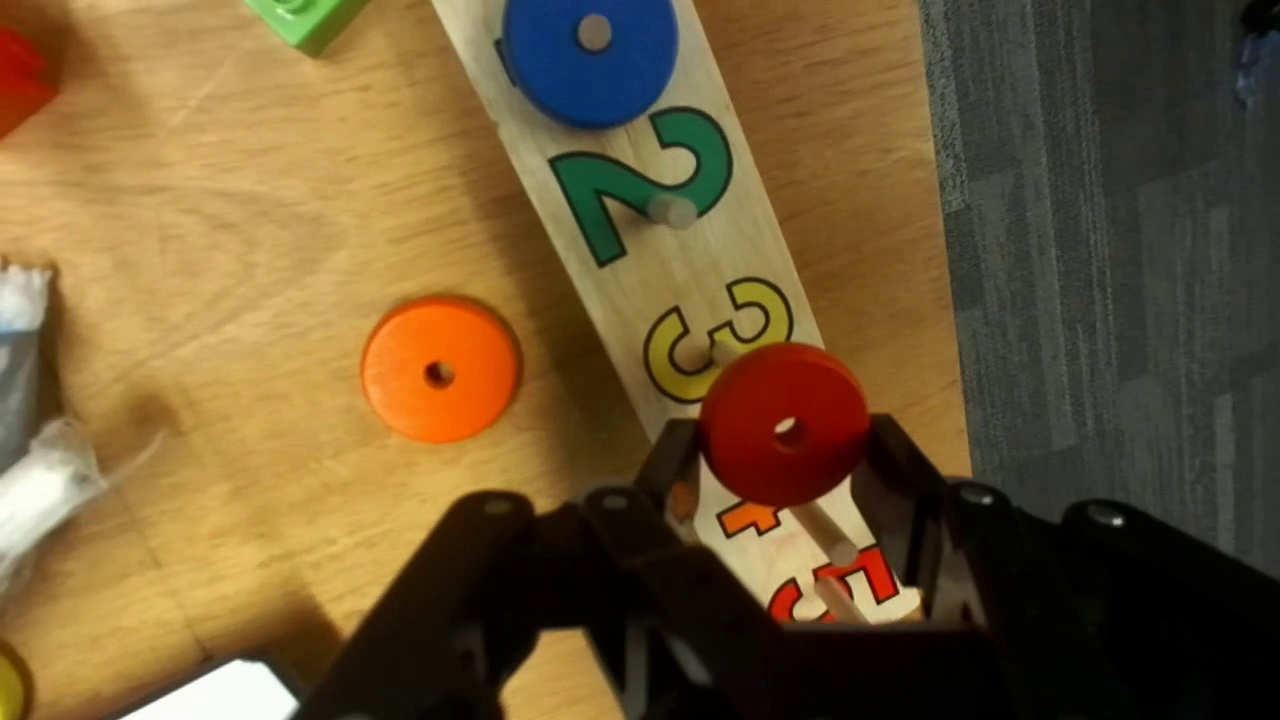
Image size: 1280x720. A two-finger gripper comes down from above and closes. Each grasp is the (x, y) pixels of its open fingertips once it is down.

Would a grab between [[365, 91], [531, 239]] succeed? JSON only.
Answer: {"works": false, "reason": "misses"}

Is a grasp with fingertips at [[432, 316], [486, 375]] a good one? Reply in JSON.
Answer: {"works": false, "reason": "too_narrow"}

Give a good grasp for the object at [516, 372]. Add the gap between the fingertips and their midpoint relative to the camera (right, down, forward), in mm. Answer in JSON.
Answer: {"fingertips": [[315, 342], [561, 384]], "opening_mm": 61, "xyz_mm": [-51, 0, 187]}

